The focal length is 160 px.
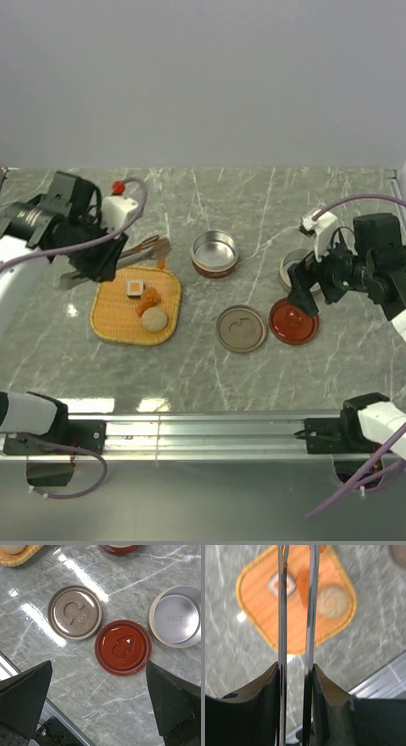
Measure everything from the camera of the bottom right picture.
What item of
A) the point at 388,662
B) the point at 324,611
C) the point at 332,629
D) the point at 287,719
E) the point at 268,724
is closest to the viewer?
the point at 268,724

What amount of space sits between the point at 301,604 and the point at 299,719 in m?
0.30

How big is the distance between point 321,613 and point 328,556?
101 millimetres

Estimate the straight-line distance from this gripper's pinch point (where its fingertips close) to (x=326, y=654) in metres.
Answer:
0.23

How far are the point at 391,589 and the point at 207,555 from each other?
0.36 meters

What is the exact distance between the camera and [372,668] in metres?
0.39

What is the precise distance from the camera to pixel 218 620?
1.121 feet

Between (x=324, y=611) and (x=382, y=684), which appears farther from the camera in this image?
(x=382, y=684)

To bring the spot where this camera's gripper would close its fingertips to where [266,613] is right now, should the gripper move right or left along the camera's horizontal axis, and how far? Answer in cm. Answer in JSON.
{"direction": "left", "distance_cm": 7.0}

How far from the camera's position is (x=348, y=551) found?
307 mm

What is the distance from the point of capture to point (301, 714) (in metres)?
0.43

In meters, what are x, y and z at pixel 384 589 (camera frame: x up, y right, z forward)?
(0.113, 0.161, 0.332)

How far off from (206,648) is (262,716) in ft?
1.17

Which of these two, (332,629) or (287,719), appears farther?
(287,719)

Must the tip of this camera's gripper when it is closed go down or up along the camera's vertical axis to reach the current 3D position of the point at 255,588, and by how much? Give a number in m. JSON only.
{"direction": "up", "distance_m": 0.127}

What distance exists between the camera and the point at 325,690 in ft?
0.27

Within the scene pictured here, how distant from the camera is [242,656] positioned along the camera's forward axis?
0.37m

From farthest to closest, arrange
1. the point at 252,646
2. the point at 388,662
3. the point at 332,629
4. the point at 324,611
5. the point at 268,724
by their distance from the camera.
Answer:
the point at 388,662
the point at 252,646
the point at 332,629
the point at 324,611
the point at 268,724

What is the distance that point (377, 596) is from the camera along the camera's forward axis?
0.34 meters

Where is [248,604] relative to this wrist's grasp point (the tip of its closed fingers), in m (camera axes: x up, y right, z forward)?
(0.097, -0.103, 0.165)

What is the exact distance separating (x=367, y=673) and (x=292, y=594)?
0.25 m

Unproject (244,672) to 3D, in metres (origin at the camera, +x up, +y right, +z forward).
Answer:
(-0.063, -0.143, 0.383)

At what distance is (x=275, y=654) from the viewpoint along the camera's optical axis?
0.37 m

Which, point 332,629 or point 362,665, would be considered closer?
point 332,629

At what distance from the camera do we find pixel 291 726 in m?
0.44

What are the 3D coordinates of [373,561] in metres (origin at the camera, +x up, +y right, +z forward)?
(0.161, 0.130, 0.314)

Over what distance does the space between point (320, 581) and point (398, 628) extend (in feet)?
0.66
